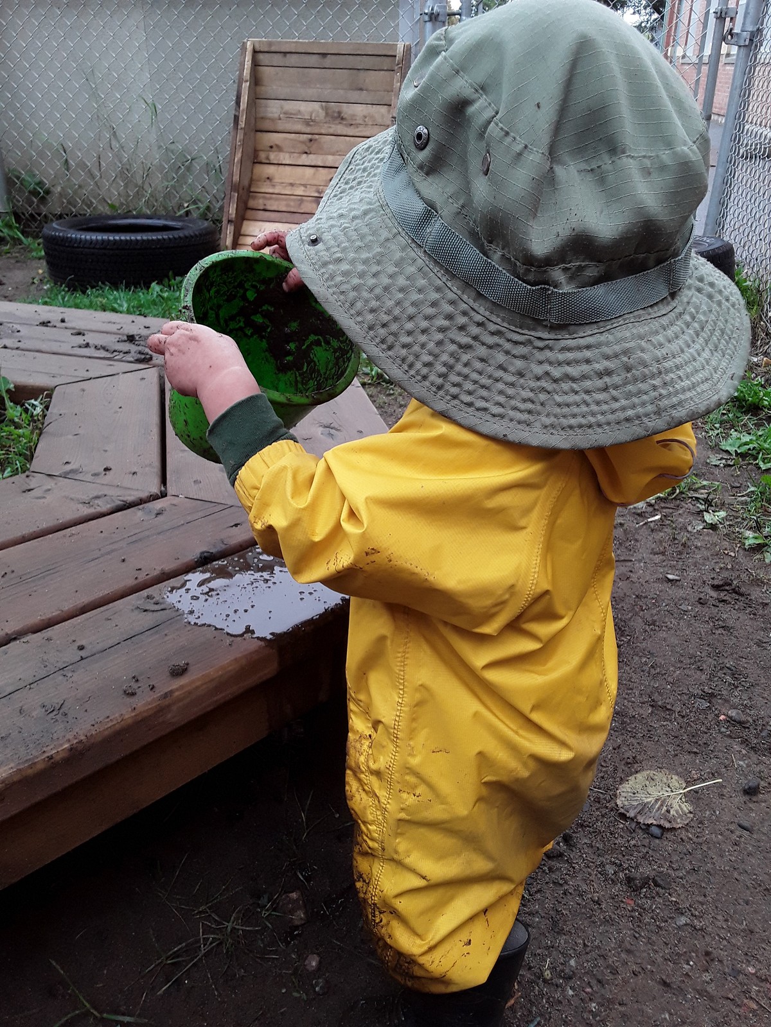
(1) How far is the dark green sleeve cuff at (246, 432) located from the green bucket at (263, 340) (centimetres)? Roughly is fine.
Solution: 30 cm
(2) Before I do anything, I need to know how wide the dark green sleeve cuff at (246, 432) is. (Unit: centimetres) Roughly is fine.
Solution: 5 cm
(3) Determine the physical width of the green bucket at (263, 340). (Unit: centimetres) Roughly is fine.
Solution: 17 cm
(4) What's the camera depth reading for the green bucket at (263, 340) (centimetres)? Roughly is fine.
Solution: 118 cm
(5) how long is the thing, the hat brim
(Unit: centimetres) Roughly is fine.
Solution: 31 cm
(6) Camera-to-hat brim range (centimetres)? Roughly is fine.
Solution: 82 cm
